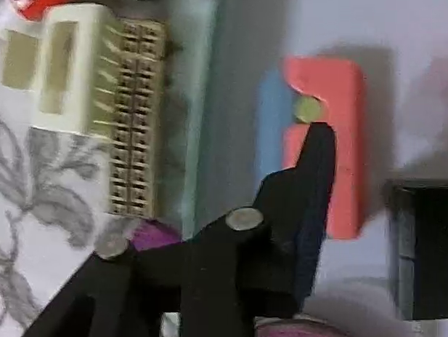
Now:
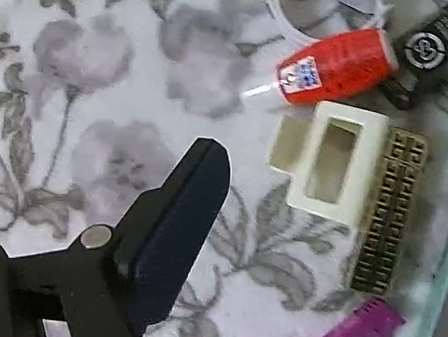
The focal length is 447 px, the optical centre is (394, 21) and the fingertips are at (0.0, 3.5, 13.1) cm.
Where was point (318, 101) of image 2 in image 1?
[46, 9]
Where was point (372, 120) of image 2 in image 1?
[85, 13]
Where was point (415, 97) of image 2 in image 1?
out of view
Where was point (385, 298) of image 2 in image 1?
[154, 218]
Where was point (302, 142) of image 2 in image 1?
[36, 56]
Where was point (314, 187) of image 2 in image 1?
[47, 101]
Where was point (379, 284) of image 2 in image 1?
[137, 203]
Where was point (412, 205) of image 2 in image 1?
[158, 103]
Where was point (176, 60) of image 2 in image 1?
out of view
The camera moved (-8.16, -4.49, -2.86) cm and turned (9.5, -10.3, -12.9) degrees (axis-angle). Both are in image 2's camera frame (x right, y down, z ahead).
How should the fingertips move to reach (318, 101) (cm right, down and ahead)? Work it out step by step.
Match in image 1: (46, 9)
Lens distortion: too large to triangulate
Depth ≈ 20.1 cm
Right of the camera = (x - centre x) · depth / focal length = (318 - 394) · 20.1 / 447 = -3.4 cm
Down from the camera = (y - centre y) · depth / focal length = (101 - 21) · 20.1 / 447 = 3.6 cm
From the fingertips = (right, down, depth) - fingertips = (-3.4, 3.6, 20.1) - (0.0, 3.5, 13.1) = (-3.4, 0.1, 7.0) cm
Is that point where the fingertips would close? no
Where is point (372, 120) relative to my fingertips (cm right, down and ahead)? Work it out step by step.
Match in image 1: (85, 13)
Lens distortion: too large to triangulate
Depth ≈ 19.1 cm
Right of the camera = (x - centre x) · depth / focal length = (372 - 394) · 19.1 / 447 = -0.9 cm
Down from the camera = (y - centre y) · depth / focal length = (120 - 21) · 19.1 / 447 = 4.2 cm
From the fingertips = (right, down, depth) - fingertips = (-0.9, 4.2, 19.1) - (0.0, 3.5, 13.1) = (-0.9, 0.7, 6.0) cm
Is that point where the fingertips would close? no
